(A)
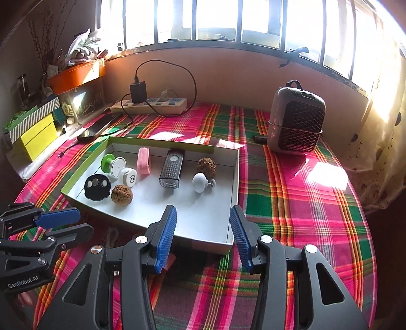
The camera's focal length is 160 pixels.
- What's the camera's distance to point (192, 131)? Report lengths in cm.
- It's roughly 34.4 centimeters from the lens.
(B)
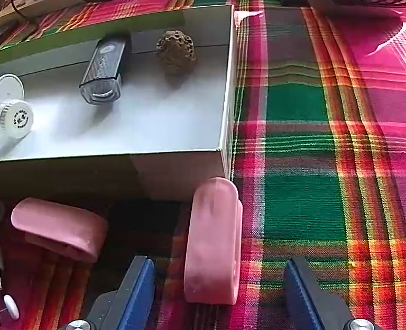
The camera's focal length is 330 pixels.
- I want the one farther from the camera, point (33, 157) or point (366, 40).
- Point (366, 40) is the more distant one.
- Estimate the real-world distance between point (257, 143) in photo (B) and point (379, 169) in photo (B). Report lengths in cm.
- Approximately 6.7 centimeters.
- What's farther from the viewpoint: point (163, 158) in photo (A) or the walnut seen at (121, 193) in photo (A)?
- My answer is point (163, 158) in photo (A).
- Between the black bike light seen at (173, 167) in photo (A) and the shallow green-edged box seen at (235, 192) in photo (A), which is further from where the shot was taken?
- The black bike light is further away.
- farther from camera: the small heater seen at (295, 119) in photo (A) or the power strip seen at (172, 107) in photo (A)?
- The power strip sits farther back.
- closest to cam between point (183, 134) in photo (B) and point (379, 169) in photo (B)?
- Point (379, 169) in photo (B), it seems.
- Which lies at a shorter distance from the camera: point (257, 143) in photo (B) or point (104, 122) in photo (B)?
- That's point (257, 143) in photo (B).
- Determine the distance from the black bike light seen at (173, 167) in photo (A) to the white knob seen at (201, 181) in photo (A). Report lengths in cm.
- About 4.6 centimeters.
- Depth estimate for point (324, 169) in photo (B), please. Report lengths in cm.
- Roughly 15.5 centimeters.
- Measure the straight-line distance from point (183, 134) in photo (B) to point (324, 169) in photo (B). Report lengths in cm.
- The distance is about 8.0 centimeters.
